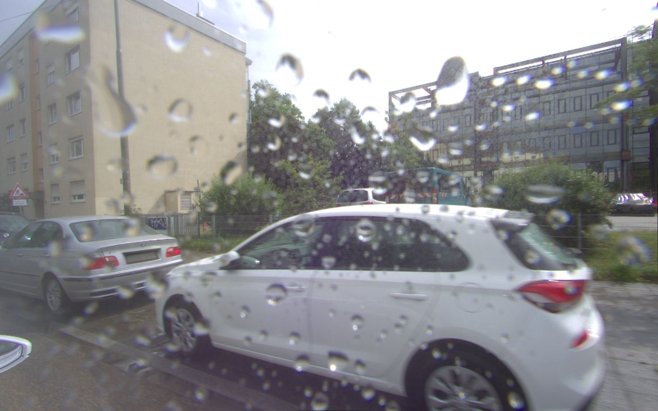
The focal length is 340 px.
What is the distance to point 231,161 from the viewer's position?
29.4 meters

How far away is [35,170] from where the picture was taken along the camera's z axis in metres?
26.9

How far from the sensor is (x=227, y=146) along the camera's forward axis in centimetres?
2898

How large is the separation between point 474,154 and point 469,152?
776mm

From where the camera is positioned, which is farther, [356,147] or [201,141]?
[356,147]

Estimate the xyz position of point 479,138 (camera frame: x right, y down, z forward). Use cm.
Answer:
(1879, -885, 4221)

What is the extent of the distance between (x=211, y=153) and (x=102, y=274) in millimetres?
24540

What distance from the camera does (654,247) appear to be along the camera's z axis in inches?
277

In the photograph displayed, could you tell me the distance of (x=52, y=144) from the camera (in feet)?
81.2

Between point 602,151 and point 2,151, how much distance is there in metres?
59.4

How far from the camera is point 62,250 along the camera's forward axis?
15.9 feet

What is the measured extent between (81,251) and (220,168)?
81.0ft

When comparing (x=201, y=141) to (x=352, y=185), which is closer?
(x=201, y=141)

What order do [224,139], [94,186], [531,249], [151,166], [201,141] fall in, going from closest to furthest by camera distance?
[531,249]
[94,186]
[151,166]
[201,141]
[224,139]

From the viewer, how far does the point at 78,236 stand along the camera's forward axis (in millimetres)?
4903

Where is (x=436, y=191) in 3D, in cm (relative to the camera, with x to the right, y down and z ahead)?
(370, -66, 1163)

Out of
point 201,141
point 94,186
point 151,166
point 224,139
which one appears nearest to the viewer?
point 94,186

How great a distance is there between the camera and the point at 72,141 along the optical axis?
907 inches

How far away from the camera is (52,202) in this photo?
24887 mm

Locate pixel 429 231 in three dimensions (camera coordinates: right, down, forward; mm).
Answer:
(699, 133, 2342)

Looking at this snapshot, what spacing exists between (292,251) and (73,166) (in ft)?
86.8

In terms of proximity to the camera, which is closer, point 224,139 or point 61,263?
point 61,263

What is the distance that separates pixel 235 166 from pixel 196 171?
3994 millimetres
